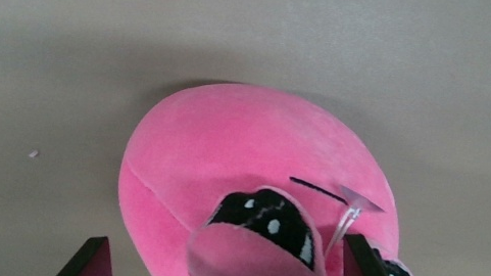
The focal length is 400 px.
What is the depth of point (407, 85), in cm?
30.8
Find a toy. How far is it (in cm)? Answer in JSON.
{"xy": [245, 184], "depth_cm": 18.3}
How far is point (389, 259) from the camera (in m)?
0.177
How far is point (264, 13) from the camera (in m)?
0.298
